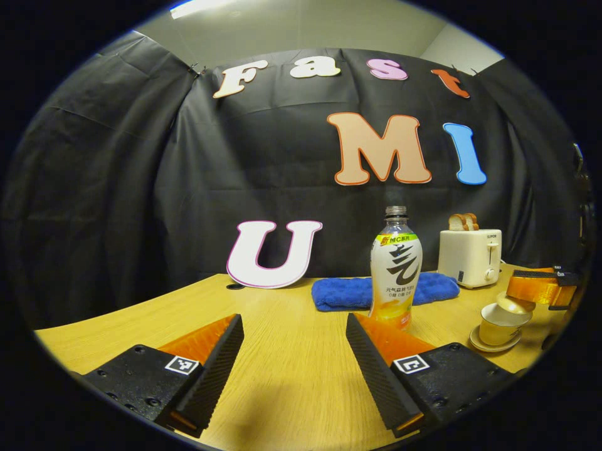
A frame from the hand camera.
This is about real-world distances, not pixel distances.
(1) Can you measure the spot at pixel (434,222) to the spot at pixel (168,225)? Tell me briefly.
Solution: I get 106.4 cm.
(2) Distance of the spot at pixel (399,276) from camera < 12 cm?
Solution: No.
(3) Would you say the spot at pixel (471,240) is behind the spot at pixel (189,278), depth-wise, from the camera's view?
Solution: No.
